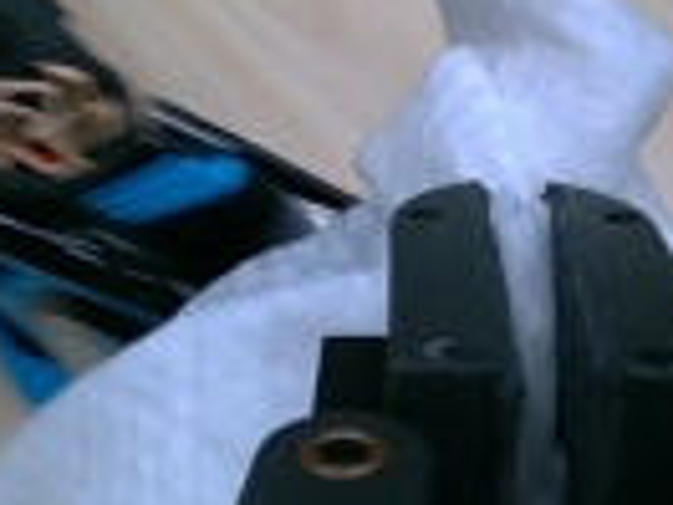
Question: How far away from the viewer does the spot at pixel (22, 84) sit?
Answer: roughly 13.3 centimeters

Question: Which is farther from the spot the photo was taken from, the spot at pixel (512, 33) or the spot at pixel (206, 94)?
Answer: the spot at pixel (206, 94)

Question: In this photo, does the spot at pixel (497, 145) lie less than 4 centimeters from the point the shot was taken from? True or false?
Answer: false

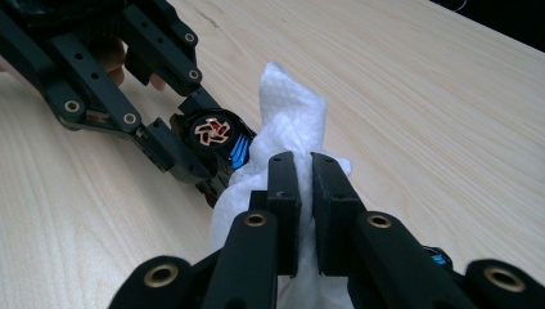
Question: How far away from the viewer does the spot at pixel (217, 130) sit?
Answer: roughly 13.8 centimeters

Question: Which is farther from the spot the photo was taken from, the spot at pixel (441, 75) or the spot at pixel (361, 106)?
Answer: the spot at pixel (441, 75)

Question: In this photo, does the spot at pixel (244, 171) lie less than 8 centimeters from the point the shot was taken from? True or false?
Answer: false

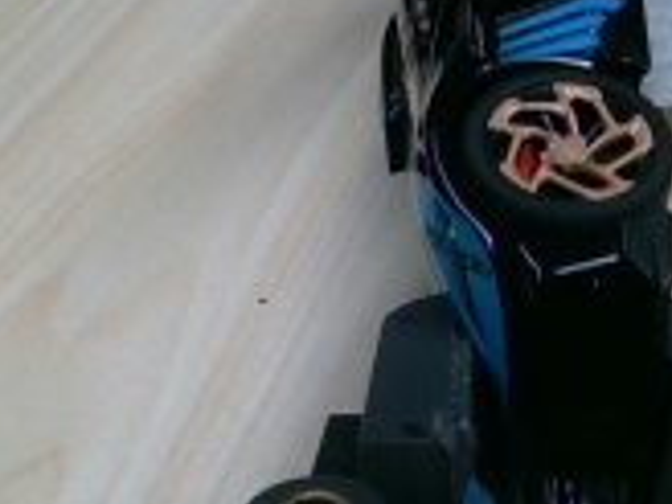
Question: How far away from the viewer does the spot at pixel (26, 100) sit?
Answer: roughly 20.7 centimeters

Question: Which is farther from the spot the photo was taken from, the spot at pixel (551, 149) or the spot at pixel (190, 88)?
Answer: the spot at pixel (190, 88)

Question: In this photo, does the spot at pixel (542, 100) lie less than 5 centimeters from the point the shot was taken from? True or false?
Answer: false

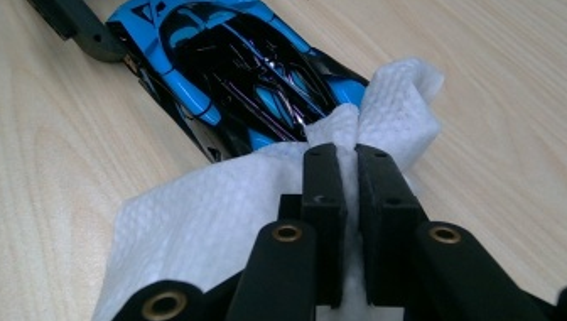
Question: How far away from the viewer does the spot at pixel (145, 36) sit?
Answer: roughly 15.7 centimeters

Question: Which is farther from the spot the photo was taken from, the spot at pixel (502, 10) or the spot at pixel (326, 108)?
Answer: the spot at pixel (502, 10)

Question: In this photo, does the spot at pixel (10, 257) lie less than 10 centimeters from the point the shot was taken from? True or false?
Answer: false

